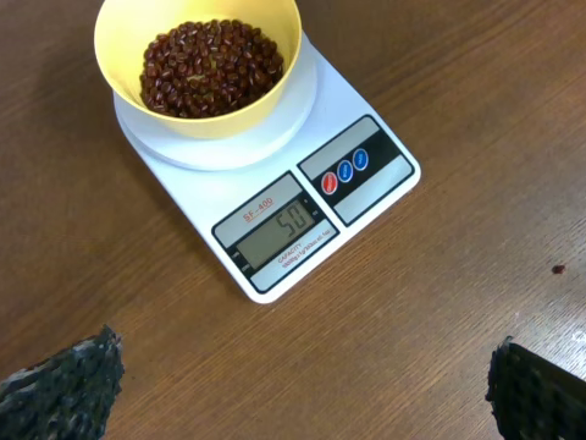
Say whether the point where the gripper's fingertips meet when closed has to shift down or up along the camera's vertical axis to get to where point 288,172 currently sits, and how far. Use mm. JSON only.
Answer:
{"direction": "up", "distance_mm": 66}

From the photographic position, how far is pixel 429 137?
30.8 centimetres

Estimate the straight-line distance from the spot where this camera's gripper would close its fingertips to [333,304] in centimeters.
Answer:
18.0

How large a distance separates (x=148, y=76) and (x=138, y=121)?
0.099 feet

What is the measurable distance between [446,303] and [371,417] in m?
0.091

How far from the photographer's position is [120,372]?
9.9cm

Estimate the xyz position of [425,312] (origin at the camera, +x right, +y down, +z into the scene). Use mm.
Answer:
(92, 64, 270)

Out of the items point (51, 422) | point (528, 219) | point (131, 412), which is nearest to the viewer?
point (51, 422)

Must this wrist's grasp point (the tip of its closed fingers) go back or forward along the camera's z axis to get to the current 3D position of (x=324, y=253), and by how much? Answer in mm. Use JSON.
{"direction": "forward", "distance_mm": 173}

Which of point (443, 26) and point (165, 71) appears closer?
point (165, 71)

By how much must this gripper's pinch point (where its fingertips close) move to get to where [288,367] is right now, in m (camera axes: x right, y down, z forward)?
(-0.006, 0.063, 0.166)

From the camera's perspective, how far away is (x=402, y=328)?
0.268 m

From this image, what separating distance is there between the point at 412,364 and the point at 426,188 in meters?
0.127

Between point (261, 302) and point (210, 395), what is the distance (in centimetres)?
6.8

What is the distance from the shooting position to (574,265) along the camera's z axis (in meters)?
0.279

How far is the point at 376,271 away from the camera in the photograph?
0.278 meters

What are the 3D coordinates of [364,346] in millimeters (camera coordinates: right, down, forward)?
(48, 85, 264)

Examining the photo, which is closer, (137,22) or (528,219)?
(137,22)

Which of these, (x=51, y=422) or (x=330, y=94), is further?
(x=330, y=94)

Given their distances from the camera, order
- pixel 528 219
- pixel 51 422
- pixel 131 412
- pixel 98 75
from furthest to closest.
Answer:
pixel 98 75 → pixel 528 219 → pixel 131 412 → pixel 51 422

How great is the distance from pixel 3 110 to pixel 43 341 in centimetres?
18.2

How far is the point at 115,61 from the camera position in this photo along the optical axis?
0.780 ft

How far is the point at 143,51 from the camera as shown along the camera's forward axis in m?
0.269

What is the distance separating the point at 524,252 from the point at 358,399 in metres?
0.160

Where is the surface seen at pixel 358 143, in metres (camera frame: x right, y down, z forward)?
(0.047, -0.055, 0.283)

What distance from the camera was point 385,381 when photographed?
0.258m

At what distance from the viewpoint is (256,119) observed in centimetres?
25.3
